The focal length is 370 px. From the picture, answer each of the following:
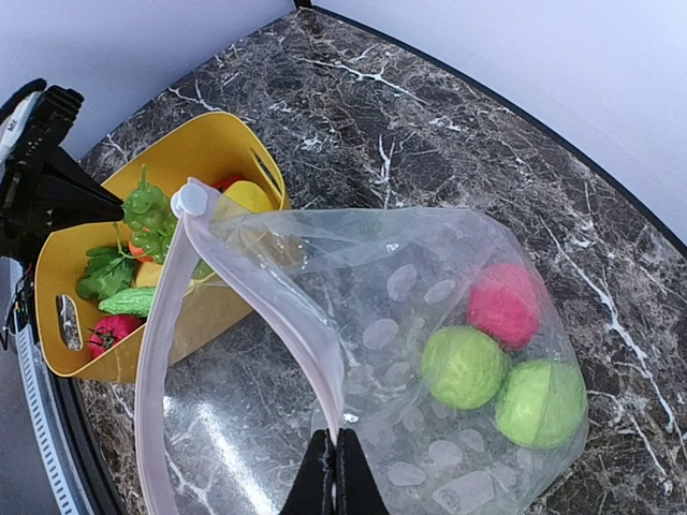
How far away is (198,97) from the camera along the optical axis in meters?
0.606

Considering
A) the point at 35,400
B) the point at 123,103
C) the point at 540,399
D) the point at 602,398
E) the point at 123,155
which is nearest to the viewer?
the point at 540,399

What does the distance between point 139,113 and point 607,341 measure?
0.847 metres

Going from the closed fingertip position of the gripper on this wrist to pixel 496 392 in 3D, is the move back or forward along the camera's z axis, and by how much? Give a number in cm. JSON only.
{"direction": "forward", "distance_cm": 19.3}

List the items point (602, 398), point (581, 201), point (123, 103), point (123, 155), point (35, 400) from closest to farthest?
point (602, 398), point (581, 201), point (35, 400), point (123, 155), point (123, 103)

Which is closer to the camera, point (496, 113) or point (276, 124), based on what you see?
point (496, 113)

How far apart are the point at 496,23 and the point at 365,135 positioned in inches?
9.62

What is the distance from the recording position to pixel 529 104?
437 millimetres

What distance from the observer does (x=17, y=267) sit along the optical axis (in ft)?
1.759

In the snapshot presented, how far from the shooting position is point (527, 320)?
308 millimetres

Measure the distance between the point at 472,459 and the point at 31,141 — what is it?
0.397 metres

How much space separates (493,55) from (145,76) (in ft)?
2.156

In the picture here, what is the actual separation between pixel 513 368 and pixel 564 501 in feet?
0.476

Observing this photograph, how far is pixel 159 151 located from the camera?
15.33 inches

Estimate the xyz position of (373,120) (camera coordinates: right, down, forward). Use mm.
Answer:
(54, -189, 479)

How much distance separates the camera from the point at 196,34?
2.092 ft

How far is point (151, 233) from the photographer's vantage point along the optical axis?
0.967 ft

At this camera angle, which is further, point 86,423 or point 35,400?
point 35,400

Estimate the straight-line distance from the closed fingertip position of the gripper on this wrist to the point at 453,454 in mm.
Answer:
239

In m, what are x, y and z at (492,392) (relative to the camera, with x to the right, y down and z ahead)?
(0.137, 0.116, 0.284)

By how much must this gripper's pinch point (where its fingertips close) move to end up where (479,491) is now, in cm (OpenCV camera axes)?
(12.7, 15.2, 16.6)

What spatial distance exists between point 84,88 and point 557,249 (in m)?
0.846

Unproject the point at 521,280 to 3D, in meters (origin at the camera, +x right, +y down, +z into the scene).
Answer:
(0.185, 0.022, 0.330)

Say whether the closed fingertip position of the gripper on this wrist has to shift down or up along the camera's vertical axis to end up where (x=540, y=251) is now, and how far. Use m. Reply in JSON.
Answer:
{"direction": "up", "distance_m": 0.059}

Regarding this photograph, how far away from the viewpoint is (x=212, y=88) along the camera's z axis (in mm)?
608

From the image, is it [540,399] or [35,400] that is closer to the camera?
[540,399]

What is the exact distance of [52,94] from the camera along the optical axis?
0.148m
